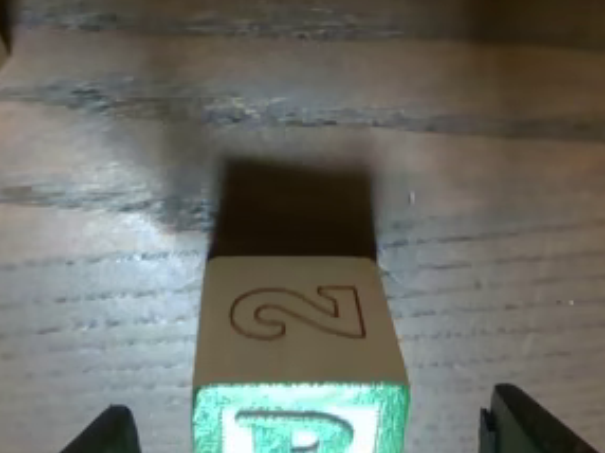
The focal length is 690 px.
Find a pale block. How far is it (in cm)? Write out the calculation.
Position in the image: (299, 367)
Endpoints: (196, 388), (409, 392)
Size in pixels = √((409 − 196)² + (392 − 388)²) = 213 px
Physical size ≈ 2.9 cm
Depth = focal length × physical size ÷ size in pixels = 690 × 2.9 ÷ 213 = 9.4 cm
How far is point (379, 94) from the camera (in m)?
0.105
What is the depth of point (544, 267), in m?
0.123
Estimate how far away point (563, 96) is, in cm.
10.6
